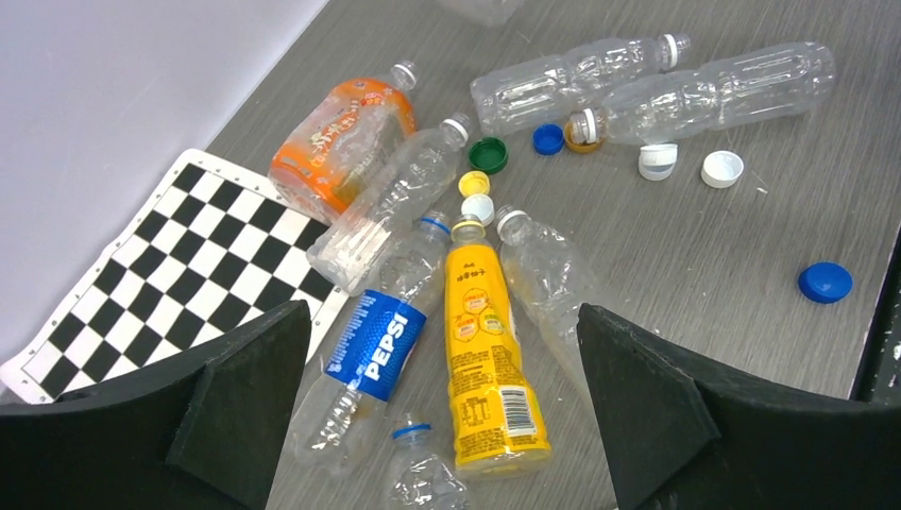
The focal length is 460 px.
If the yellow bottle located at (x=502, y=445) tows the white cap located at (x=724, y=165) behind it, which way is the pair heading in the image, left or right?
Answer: left
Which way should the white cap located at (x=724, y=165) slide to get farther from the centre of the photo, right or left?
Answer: right
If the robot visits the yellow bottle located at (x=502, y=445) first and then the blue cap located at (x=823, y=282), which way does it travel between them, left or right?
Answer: right
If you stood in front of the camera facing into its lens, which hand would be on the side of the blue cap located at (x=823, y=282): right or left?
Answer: left
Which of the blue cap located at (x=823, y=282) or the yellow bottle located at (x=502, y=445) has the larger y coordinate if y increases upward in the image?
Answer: the blue cap
